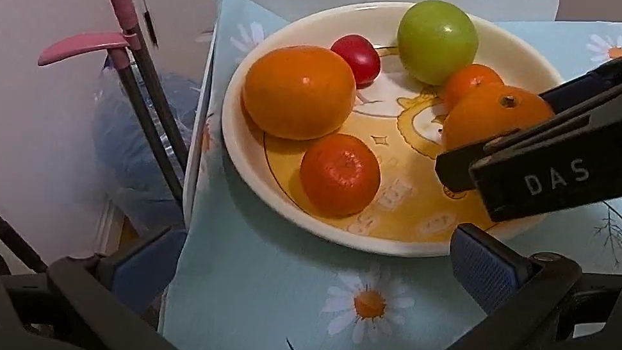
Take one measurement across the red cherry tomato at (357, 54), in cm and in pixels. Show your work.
Physical size ~ 3.3 cm
Edges: (344, 36), (374, 79)
Size in pixels = sqrt((374 - 344)**2 + (79 - 36)**2) = 52 px
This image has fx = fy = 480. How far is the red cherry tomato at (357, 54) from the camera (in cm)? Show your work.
Distance from the camera = focal length * physical size / size in pixels = 480 * 3.3 / 52 = 30.5 cm
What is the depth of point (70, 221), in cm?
90.3
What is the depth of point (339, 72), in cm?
25.5
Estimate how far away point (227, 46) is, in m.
0.289
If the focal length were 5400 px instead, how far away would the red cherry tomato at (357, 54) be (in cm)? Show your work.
Distance from the camera = focal length * physical size / size in pixels = 5400 * 3.3 / 52 = 342.7 cm
